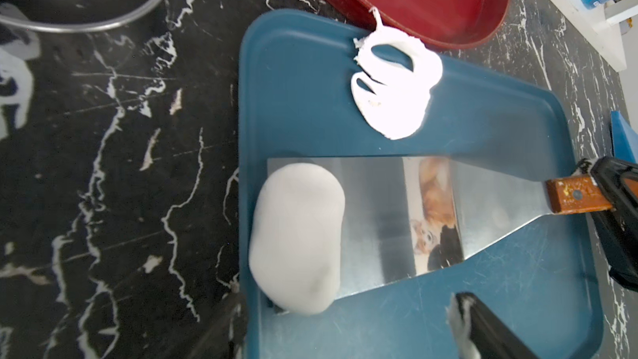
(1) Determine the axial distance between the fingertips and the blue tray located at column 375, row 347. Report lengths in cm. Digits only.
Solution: 2.9
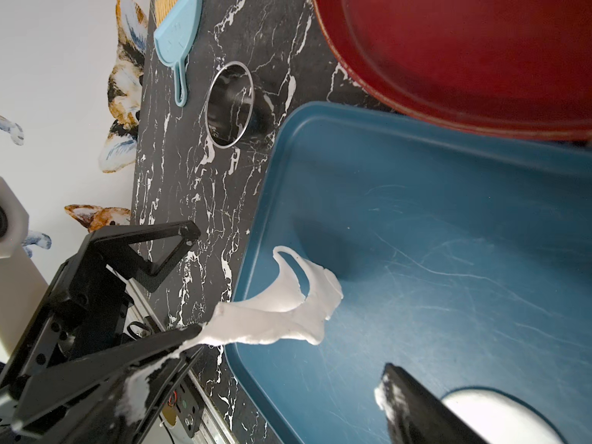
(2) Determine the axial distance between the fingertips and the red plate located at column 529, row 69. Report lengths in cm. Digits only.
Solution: 8.8
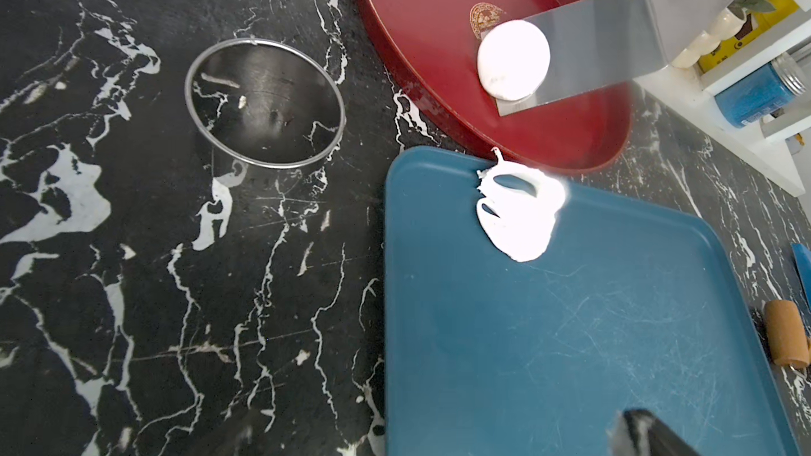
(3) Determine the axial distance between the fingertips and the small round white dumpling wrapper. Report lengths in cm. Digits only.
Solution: 27.6
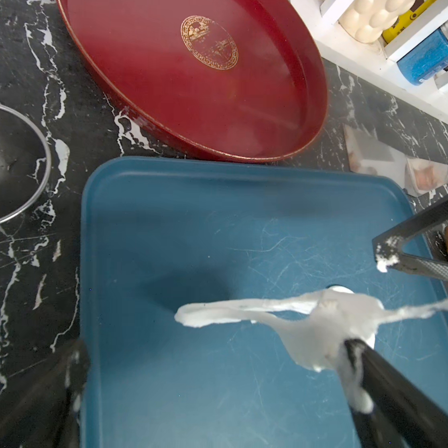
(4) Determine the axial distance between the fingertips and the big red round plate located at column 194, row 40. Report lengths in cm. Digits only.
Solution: 27.2
